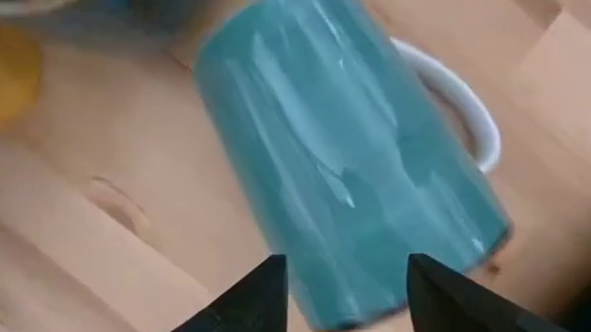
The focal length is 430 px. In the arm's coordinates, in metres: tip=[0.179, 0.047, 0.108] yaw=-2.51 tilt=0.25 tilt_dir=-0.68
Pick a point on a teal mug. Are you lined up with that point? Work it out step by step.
Teal mug: at (347, 154)
Spot straight below the gripper: (350, 240)
Offset right in the image ≈ -0.002 m
Offset up in the image ≈ 0.028 m
Image right, in the arm's axes = (cos(yaw), sin(yaw)) = (cos(-2.51), sin(-2.51)) = (-0.807, -0.590)
Image up, in the arm's axes = (-sin(yaw), cos(yaw)) = (0.590, -0.807)
Move = offset right × image right + offset up × image up = -0.002 × (-0.807, -0.590) + 0.028 × (0.590, -0.807) = (0.018, -0.021) m
Goal = tip + move = (0.179, 0.047) + (0.018, -0.021) = (0.197, 0.026) m
Length of the move = √(0.018² + (-0.021)²) = 0.028 m
Lined up (within 0.02 m)? 0.028 ≥ 0.02, so no
